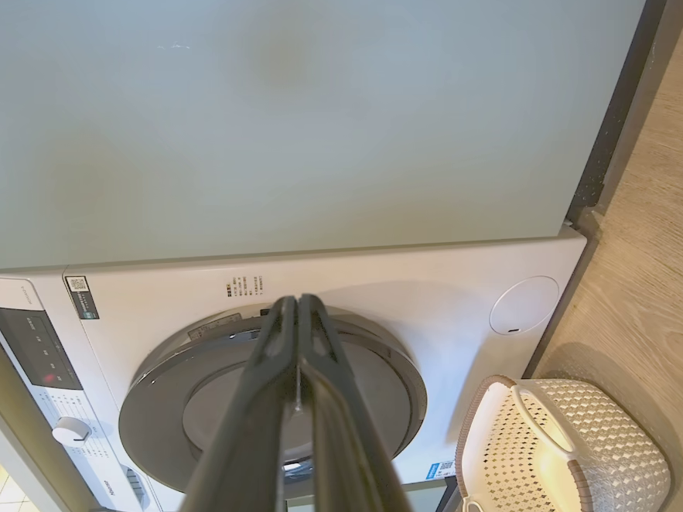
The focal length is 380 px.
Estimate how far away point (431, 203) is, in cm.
44.4
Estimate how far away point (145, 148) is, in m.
0.37
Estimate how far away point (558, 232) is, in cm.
49.4
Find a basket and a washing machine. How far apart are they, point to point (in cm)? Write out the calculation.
Basket: pixel (538, 434), depth ≈ 43.8 cm
Washing machine: pixel (126, 337), depth ≈ 48.1 cm
Offset across the image ≈ 51.8 cm
Depth offset = 48.1 - 43.8 = 4.3 cm
Total distance = sqrt(offset across the image^2 + depth offset^2) = sqrt(51.8^2 + 4.3^2) = 52.0 cm
